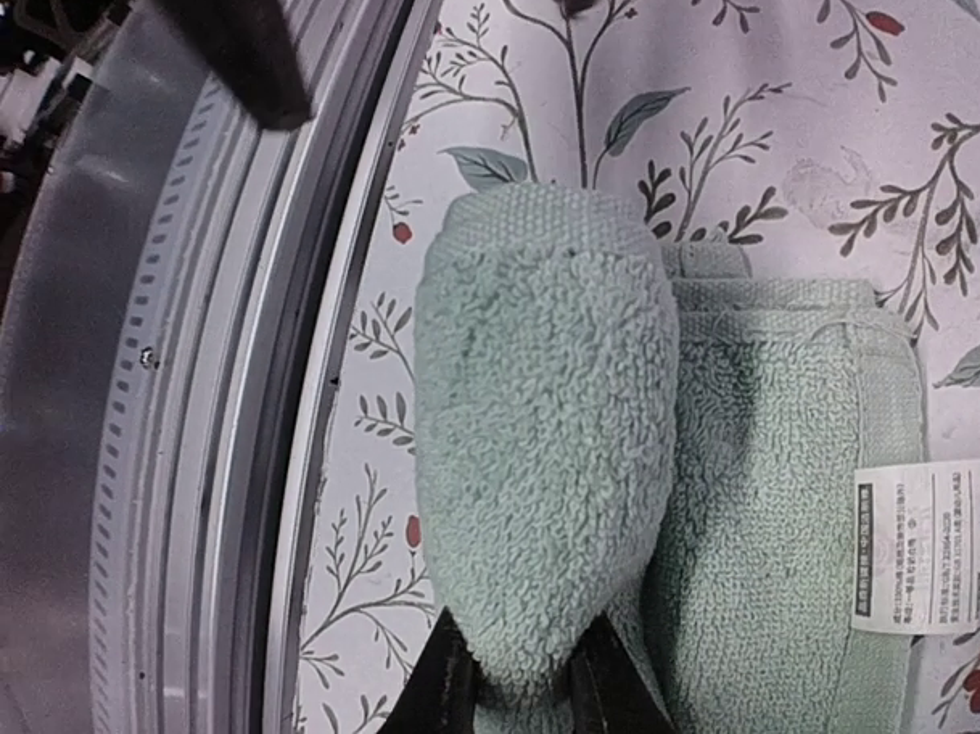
Along the approach direction, how far is the green towel at column 549, row 343 past the fingertips? Roughly is fine.
=> approximately 1 cm
The green towel at column 549, row 343 relative to the end effector axis, up/down, as seen from the wrist camera? Roughly is fine.
=> 5 cm up
